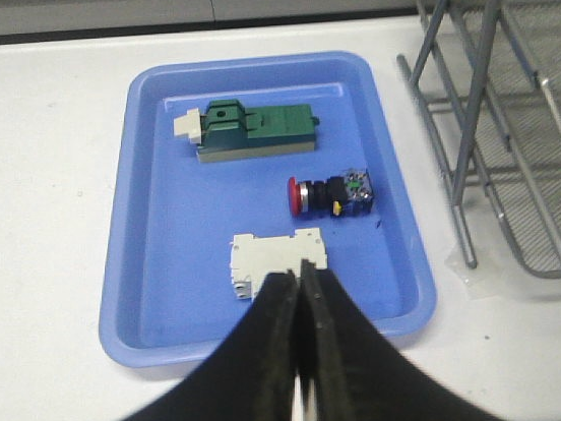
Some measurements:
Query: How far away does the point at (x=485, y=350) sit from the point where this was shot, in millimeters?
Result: I'd estimate 390 millimeters.
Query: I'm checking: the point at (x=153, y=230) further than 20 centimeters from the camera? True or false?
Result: True
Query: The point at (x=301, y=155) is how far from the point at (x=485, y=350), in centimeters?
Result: approx 24.4 centimeters
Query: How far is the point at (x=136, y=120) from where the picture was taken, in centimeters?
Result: About 50.9 centimeters from the camera.
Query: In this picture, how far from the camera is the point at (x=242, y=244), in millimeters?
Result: Roughly 411 millimeters.
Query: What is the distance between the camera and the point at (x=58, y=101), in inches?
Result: Roughly 22.5 inches.
